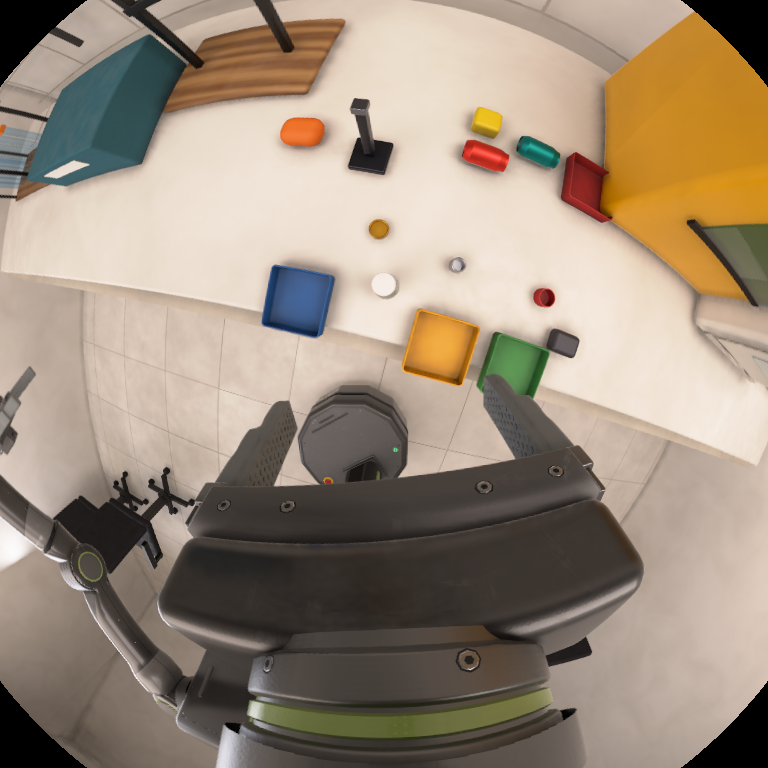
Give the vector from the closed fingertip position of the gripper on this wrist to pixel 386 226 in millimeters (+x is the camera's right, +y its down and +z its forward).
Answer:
(2, -289, 303)

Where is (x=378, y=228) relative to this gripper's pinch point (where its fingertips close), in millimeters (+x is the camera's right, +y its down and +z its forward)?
(-12, -286, 305)

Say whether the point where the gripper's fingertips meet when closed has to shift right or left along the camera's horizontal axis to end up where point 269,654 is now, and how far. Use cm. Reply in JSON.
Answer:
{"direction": "left", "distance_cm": 2.1}

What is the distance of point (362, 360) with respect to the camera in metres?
1.429

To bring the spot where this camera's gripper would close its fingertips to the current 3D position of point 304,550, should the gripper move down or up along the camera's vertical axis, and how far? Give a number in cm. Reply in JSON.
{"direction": "down", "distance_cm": 2.5}

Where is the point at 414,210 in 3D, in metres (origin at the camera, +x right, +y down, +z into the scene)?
(0.054, -0.310, 0.458)

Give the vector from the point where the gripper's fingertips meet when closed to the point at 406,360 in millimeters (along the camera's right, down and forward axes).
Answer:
(40, -54, 376)

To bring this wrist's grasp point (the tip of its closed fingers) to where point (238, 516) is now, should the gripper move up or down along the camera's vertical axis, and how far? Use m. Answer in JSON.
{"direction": "down", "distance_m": 0.024}

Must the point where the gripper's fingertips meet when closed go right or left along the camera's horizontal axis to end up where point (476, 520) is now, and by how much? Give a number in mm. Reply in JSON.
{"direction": "right", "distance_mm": 19}

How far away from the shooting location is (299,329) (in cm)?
52.7

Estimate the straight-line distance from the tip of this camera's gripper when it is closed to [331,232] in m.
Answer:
0.434

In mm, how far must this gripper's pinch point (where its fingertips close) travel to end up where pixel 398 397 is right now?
1319

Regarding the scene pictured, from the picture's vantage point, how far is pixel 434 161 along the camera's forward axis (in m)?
0.424

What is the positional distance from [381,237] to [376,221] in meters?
0.032

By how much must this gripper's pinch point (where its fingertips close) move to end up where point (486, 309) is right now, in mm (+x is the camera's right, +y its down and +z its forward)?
(187, -148, 342)

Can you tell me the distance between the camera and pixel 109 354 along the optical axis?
4.881ft

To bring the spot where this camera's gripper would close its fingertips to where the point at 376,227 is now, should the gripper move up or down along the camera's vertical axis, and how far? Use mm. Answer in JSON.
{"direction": "up", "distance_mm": 288}

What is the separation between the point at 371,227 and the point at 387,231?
0.032 meters

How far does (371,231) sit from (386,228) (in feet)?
0.089

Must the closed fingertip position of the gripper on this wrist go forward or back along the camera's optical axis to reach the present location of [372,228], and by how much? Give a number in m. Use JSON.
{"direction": "forward", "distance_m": 0.305}
